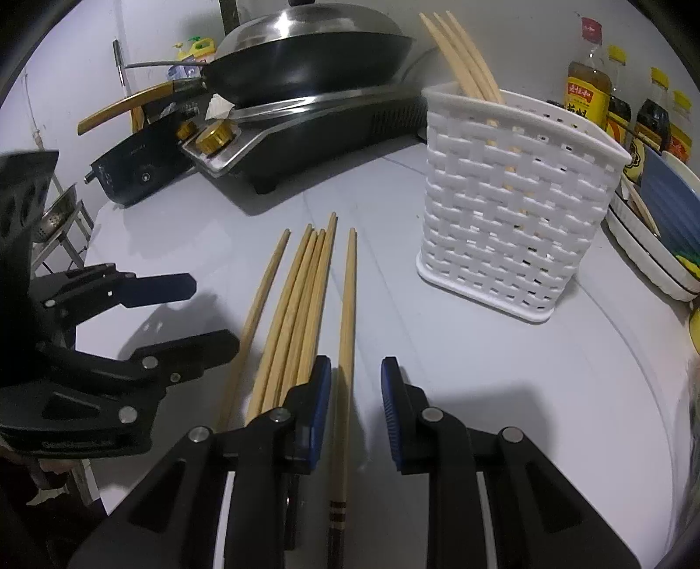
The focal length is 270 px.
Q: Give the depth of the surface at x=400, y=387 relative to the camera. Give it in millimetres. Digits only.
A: 97
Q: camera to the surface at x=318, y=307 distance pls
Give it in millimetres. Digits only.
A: 162
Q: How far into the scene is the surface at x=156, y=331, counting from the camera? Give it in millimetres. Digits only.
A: 167
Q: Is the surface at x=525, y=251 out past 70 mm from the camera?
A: yes
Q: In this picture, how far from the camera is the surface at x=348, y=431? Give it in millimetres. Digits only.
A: 118
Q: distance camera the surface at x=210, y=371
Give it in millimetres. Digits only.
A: 144
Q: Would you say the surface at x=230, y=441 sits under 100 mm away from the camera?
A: yes
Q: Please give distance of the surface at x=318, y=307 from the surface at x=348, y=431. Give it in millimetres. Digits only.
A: 76
